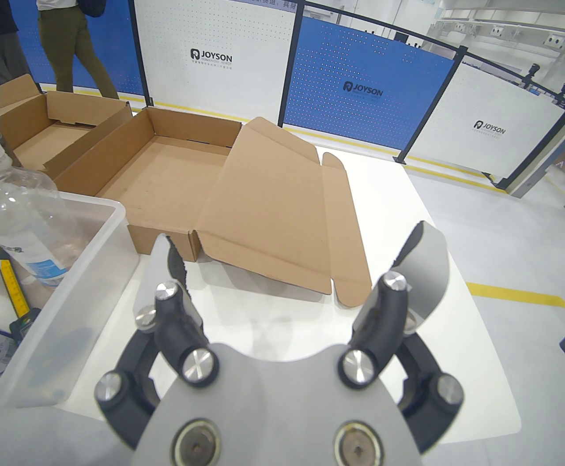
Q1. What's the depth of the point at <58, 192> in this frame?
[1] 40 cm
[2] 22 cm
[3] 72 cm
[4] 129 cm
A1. [2] 22 cm

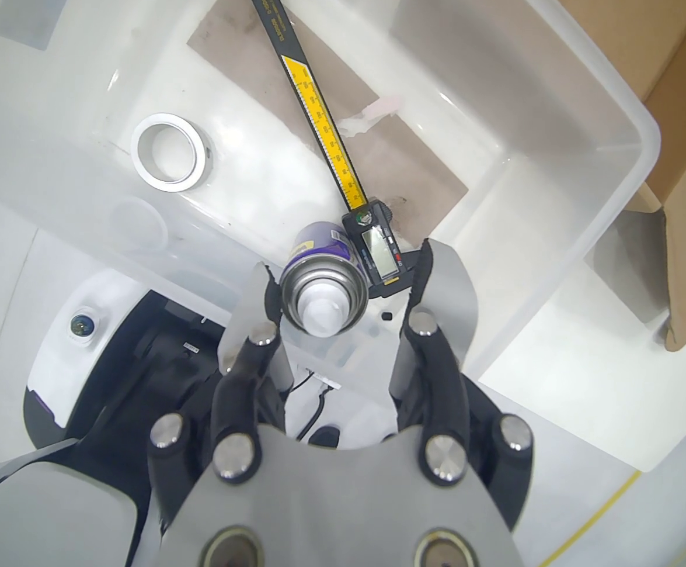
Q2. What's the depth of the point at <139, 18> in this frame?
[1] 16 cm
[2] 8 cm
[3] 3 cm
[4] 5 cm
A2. [1] 16 cm

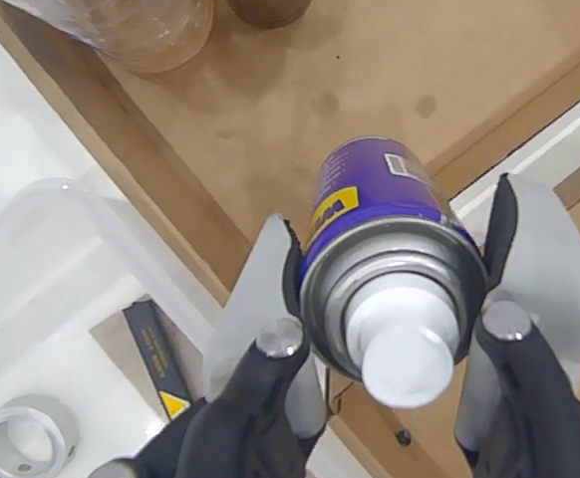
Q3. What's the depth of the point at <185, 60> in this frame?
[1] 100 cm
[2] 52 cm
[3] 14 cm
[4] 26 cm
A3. [4] 26 cm

